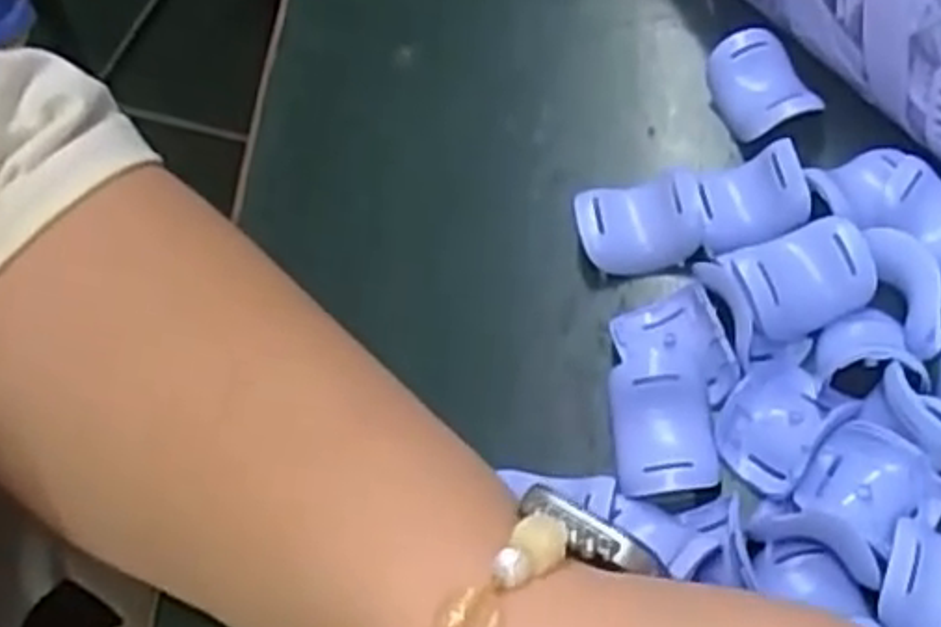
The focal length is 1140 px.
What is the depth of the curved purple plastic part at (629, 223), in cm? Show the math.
Edge pixels: (579, 242), (701, 213)
Actual size ≈ 4.0 cm
Apparent size = sqrt((701 - 579)^2 + (242 - 213)^2) = 125 px
Distance from the camera = focal length * actual size / apparent size = 1140 * 4.0 / 125 = 36.5 cm
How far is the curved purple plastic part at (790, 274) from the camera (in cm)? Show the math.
Edge pixels: (746, 310), (871, 252)
Actual size ≈ 4.1 cm
Apparent size = sqrt((871 - 746)^2 + (310 - 252)^2) = 138 px
Distance from the camera = focal length * actual size / apparent size = 1140 * 4.1 / 138 = 33.9 cm
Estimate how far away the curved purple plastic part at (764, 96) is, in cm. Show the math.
Edge pixels: (724, 38), (784, 129)
Actual size ≈ 3.7 cm
Apparent size = sqrt((784 - 724)^2 + (129 - 38)^2) = 109 px
Distance from the camera = focal length * actual size / apparent size = 1140 * 3.7 / 109 = 38.7 cm
